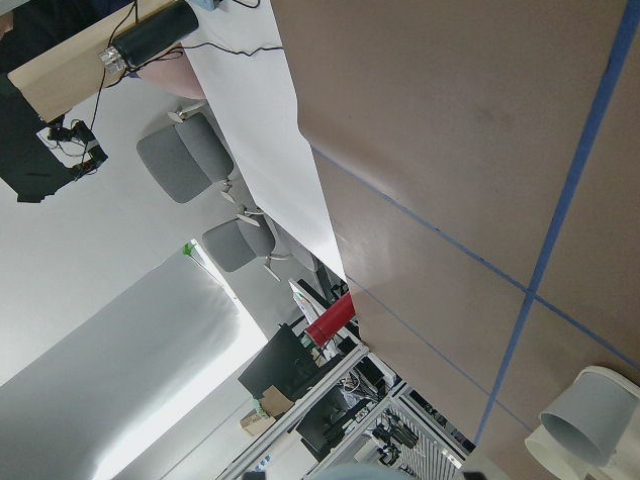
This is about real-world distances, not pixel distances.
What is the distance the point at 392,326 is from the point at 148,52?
824mm

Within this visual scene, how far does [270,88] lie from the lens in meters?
1.002

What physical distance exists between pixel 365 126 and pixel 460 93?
182 millimetres

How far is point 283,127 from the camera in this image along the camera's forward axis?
109.1 centimetres

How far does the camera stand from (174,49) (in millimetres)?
1232

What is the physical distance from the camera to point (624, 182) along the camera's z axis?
35.2 centimetres

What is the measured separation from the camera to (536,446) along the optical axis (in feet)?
1.983

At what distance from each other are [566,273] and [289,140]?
767mm

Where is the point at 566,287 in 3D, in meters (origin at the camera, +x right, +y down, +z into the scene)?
(0.259, 0.050, 0.489)

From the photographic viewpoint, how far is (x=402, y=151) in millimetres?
562

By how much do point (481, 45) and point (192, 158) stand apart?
8.613 ft

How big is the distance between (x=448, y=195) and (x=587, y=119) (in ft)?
0.699

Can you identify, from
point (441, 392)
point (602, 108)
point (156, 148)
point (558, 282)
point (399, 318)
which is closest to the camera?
point (602, 108)

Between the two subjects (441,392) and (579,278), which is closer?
(579,278)

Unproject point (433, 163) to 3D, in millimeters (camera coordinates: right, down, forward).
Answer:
(128, -87, 527)

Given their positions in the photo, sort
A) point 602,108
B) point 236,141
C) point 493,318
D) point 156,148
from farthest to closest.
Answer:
point 156,148 > point 236,141 > point 493,318 > point 602,108

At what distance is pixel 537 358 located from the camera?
638 millimetres

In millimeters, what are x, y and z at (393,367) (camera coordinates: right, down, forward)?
(207, 357, 1312)

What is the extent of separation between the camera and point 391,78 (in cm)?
48.6

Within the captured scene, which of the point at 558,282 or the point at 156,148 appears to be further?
the point at 156,148

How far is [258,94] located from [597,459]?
925 millimetres

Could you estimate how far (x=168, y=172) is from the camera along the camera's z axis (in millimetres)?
2728

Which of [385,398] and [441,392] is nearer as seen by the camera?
[441,392]
